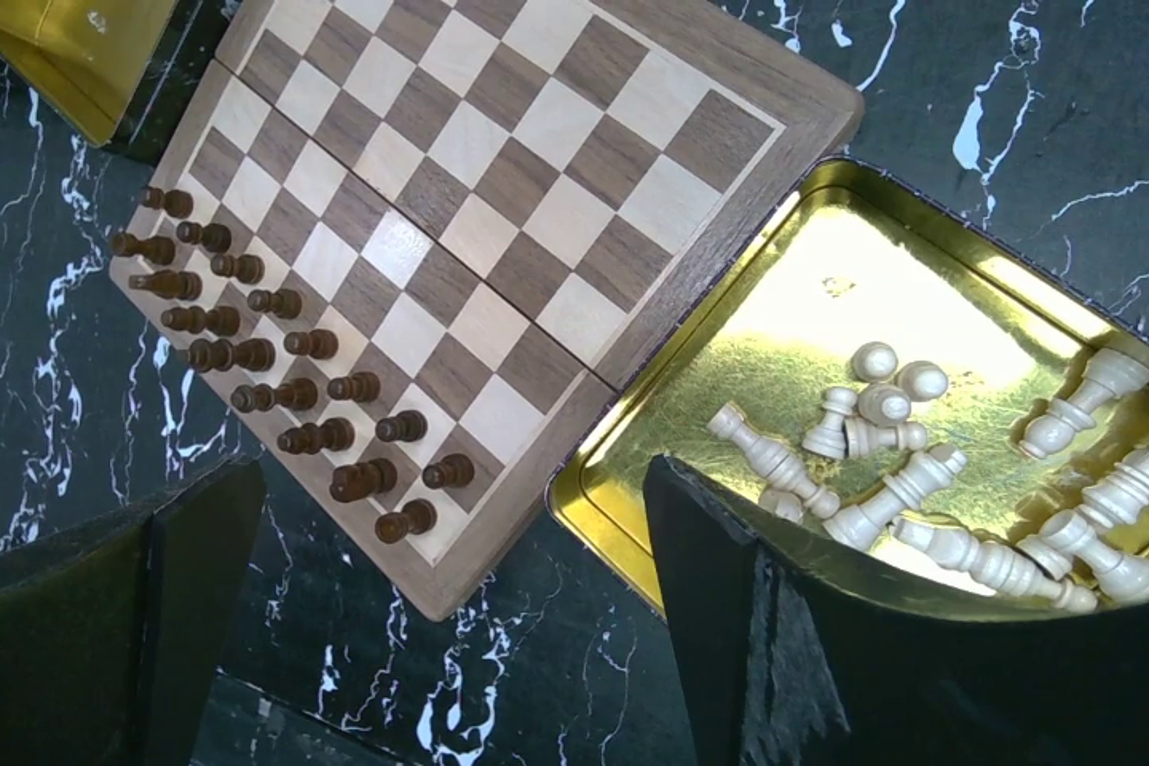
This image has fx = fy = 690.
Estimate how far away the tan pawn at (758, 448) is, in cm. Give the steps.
Real span ≈ 5.8 cm
Endpoints: (717, 411), (832, 515)
Apparent span = √((832 − 717)² + (515 − 411)²) = 155 px
Depth = focal length × real span ÷ apparent span = 690 × 5.8 ÷ 155 = 25.8 cm
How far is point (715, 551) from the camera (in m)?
0.106
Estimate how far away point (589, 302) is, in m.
0.295
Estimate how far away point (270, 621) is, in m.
0.403
